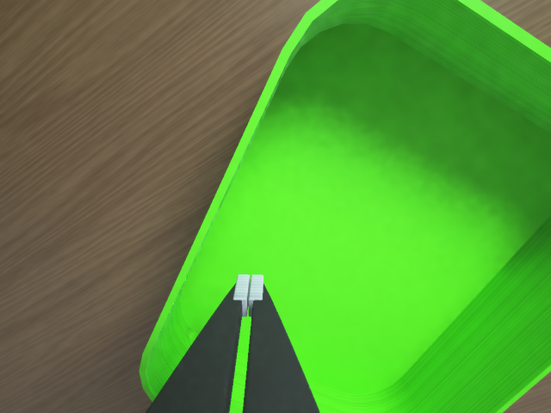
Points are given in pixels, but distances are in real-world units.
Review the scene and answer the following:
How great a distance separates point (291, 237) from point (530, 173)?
18.1 cm

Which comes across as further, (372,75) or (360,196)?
(360,196)

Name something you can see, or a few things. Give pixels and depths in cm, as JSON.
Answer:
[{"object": "bin", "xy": [388, 212], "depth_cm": 22.5}]

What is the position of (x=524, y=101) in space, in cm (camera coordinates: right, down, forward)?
(15.0, -6.3, 17.5)

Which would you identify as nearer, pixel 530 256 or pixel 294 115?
pixel 294 115

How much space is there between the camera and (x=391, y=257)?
0.784 feet

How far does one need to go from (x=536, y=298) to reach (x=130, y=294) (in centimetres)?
31.9

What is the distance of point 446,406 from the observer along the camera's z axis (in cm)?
23.3

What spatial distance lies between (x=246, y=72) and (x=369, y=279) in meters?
0.19

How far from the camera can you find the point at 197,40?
0.614 feet

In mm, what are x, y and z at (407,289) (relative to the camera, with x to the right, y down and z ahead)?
(113, 71, 250)

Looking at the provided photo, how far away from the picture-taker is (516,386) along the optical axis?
0.20 meters

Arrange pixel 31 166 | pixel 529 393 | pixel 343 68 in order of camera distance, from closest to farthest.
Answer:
pixel 343 68 < pixel 31 166 < pixel 529 393

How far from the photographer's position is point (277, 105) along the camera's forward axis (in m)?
0.20

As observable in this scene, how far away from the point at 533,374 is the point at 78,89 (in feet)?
1.17

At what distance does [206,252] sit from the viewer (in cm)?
23.9

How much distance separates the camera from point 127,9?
0.596 feet

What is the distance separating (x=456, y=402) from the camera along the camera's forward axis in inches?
8.94
